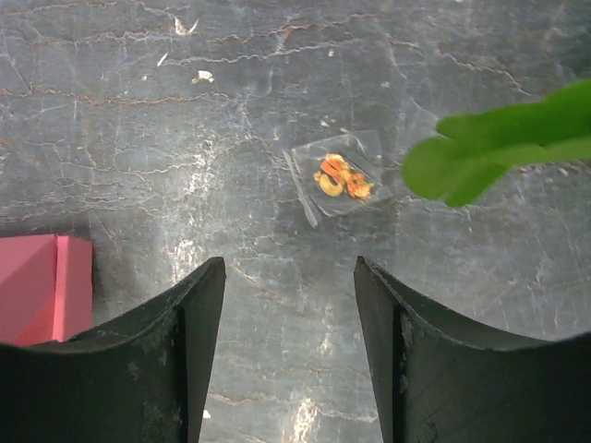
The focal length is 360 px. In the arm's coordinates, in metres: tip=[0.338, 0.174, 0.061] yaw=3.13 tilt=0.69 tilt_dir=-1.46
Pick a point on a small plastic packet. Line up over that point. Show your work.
Small plastic packet: at (337, 171)
Going straight down, the gripper lands at: (297, 238)
Gap right in the picture ≈ 0.021 m
Gap up in the picture ≈ 0.036 m
Picture right, in the arm's axes = (cos(yaw), sin(yaw)) = (cos(3.13), sin(3.13)) = (-1.000, 0.012)
Picture up, in the arm's axes = (-sin(yaw), cos(yaw)) = (-0.012, -1.000)
Move = gap right · picture right + gap up · picture up = 0.021 · (-1.000, 0.012) + 0.036 · (-0.012, -1.000) = (-0.021, -0.036) m
Target = tip + move = (0.338, 0.174) + (-0.021, -0.036) = (0.317, 0.138) m
Distance to move = √((-0.021)² + (-0.036)²) = 0.042 m
Lined up to begin with (within 0.02 m)? 0.042 ≥ 0.02, so no
